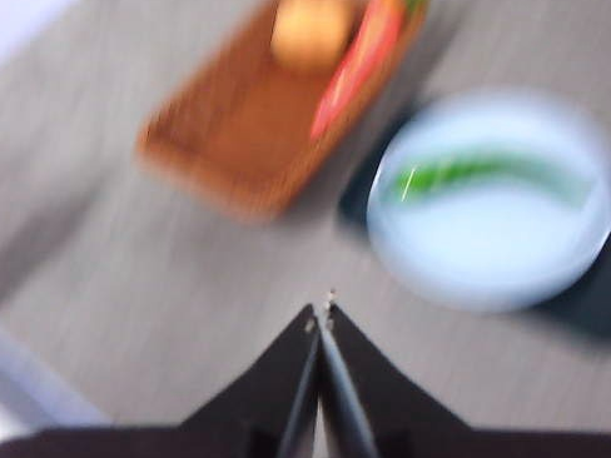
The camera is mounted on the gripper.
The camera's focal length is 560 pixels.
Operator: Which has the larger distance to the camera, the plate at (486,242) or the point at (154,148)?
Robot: the point at (154,148)
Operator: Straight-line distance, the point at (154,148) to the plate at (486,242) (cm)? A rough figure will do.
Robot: 33cm
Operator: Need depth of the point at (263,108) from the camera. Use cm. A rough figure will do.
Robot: 64cm
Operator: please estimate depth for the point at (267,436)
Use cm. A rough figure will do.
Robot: 7cm
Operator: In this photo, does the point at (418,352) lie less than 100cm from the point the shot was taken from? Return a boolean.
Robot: true
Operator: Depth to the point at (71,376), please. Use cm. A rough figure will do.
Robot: 51cm
